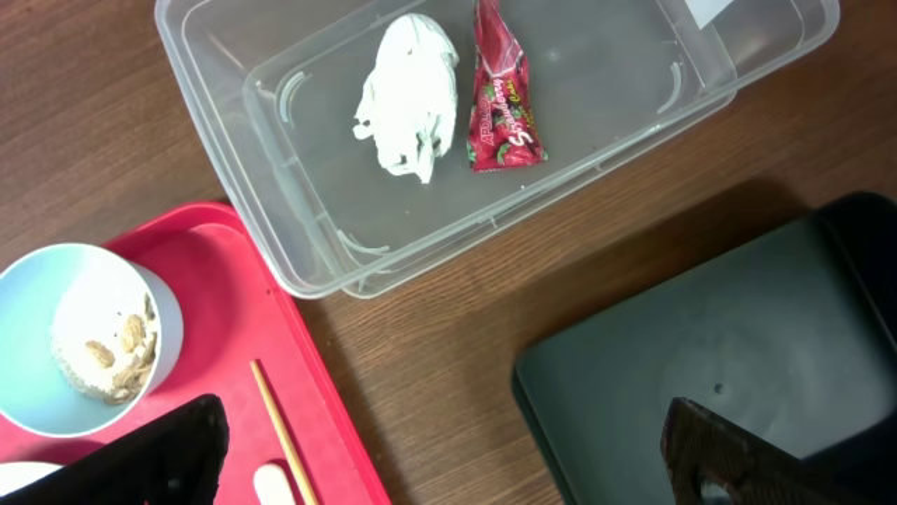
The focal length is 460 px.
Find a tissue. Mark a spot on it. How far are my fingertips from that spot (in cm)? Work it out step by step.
Where the fingertips would meet: at (443, 418), depth ≈ 9.5 cm
Tissue: at (408, 96), depth ≈ 30.0 cm
Forward = object depth - fingertip depth = 30.0 - 9.5 = 20.5 cm
Right of the fingertips ≈ -2.3 cm
Down from the fingertips ≈ -13.7 cm
Total distance = √(forward² + right² + down²) = √(20.5² + (-2.3)² + (-13.7)²) = 24.8 cm
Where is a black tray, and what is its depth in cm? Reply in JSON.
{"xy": [743, 352], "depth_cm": 31.5}
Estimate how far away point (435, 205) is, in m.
0.324
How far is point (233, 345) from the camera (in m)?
0.322
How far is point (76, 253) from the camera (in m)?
0.289
